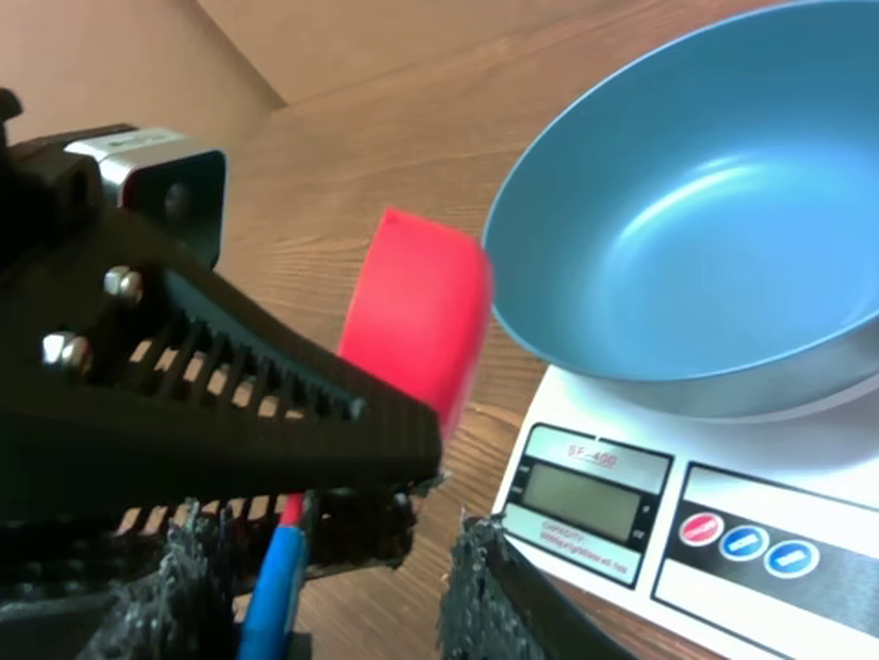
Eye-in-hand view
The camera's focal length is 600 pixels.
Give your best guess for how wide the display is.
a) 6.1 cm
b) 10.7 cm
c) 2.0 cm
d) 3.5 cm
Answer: c
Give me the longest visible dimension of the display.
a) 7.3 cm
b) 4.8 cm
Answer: b
